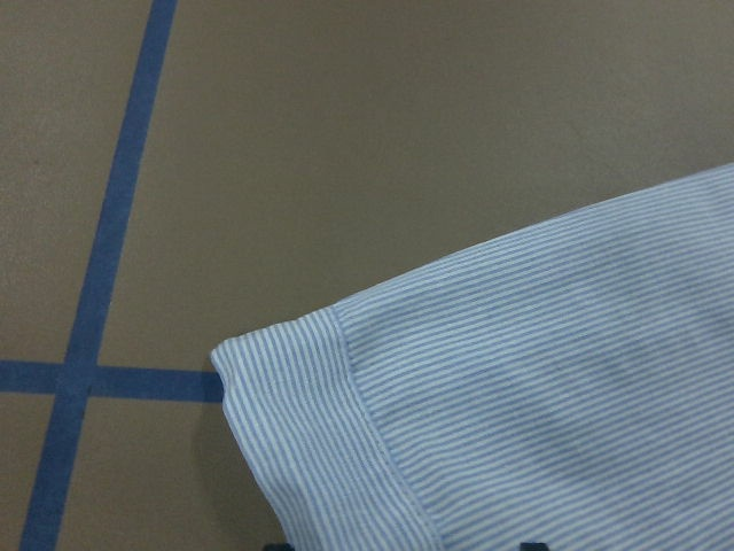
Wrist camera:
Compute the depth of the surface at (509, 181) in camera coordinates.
218 millimeters
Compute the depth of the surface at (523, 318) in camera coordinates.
194 millimeters
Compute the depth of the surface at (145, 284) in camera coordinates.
183 millimeters
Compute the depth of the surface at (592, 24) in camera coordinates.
259 millimeters
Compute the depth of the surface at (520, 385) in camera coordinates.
184 millimeters
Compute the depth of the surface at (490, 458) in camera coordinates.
173 millimeters
